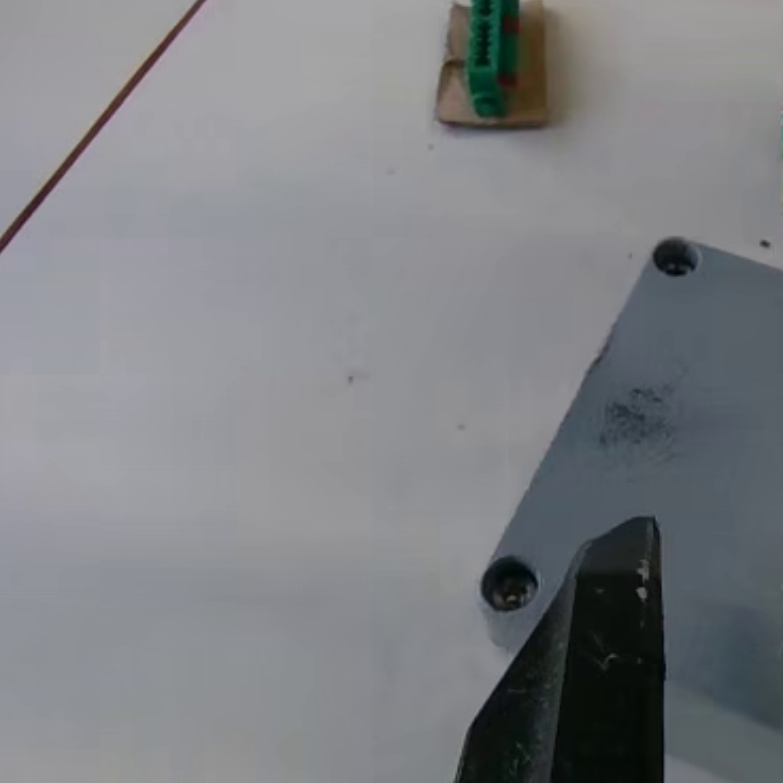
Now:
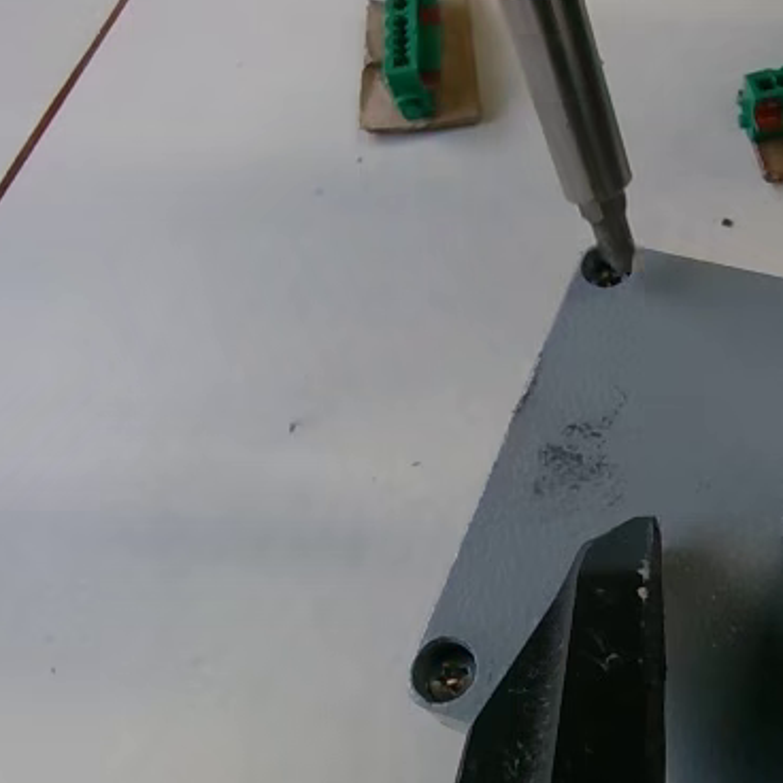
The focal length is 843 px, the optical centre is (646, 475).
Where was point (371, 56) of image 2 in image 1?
[451, 55]
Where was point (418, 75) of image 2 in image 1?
[496, 76]
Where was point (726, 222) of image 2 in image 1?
[764, 243]
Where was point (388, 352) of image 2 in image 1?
[444, 324]
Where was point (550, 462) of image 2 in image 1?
[615, 418]
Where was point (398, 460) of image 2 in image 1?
[446, 422]
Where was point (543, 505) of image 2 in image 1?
[607, 454]
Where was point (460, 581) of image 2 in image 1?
[529, 511]
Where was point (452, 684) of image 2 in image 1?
[512, 599]
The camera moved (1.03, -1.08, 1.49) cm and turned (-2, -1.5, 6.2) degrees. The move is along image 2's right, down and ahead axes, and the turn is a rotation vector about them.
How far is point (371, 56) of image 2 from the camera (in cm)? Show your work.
Same point in image 1: (451, 55)
Lens distortion: small
With the camera's turn undone = (451, 55) rotated by (2, 1.5, -6.2) degrees = (425, 43)
Disparity in x = 425 - 371 = 54 px
Pixels from centre = 425 - 646 = -221 px
Depth = (focal length * move right - pixels from centre * move ahead) / disparity = (843 * 1.03 - (-221) * 1.49) / 54 = (868.29 - (-329.29)) / 54 = 1197.58 / 54 = 22.2 cm
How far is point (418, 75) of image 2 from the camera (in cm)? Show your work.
Same point in image 1: (496, 76)
Lens distortion: small
With the camera's turn undone = (496, 76) rotated by (2, 1.5, -6.2) degrees = (472, 59)
Disparity in x = 472 - 418 = 54 px
Pixels from centre = 472 - 646 = -174 px
Depth = (focal length * move right - pixels from centre * move ahead) / disparity = (843 * 1.03 - (-174) * 1.49) / 54 = (868.29 - (-259.26)) / 54 = 1127.55 / 54 = 20.9 cm
